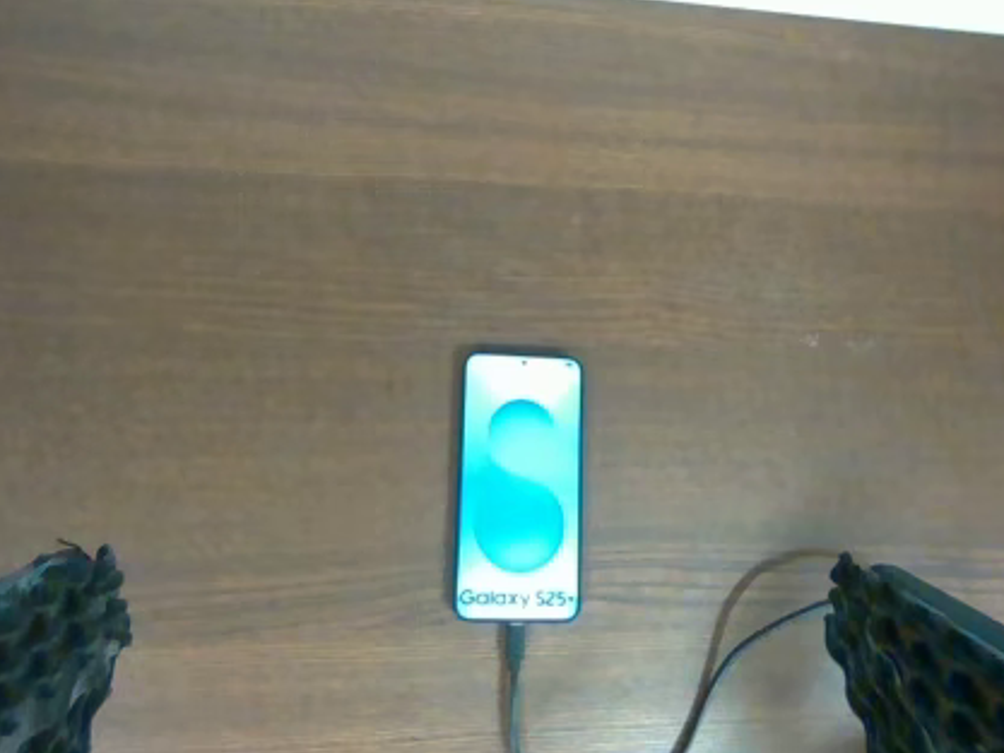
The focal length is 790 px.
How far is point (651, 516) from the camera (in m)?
0.49
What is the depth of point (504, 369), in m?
0.49
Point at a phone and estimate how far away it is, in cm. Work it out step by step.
Location: (521, 446)
Edges: (515, 619), (526, 354)
Size in the image = sqrt((526 - 515)^2 + (619 - 354)^2) = 265 px
Physical size ≈ 15.8 cm
Distance from the camera = focal length * physical size / size in the image = 790 * 15.8 / 265 = 47.1 cm
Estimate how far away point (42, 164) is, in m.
0.47
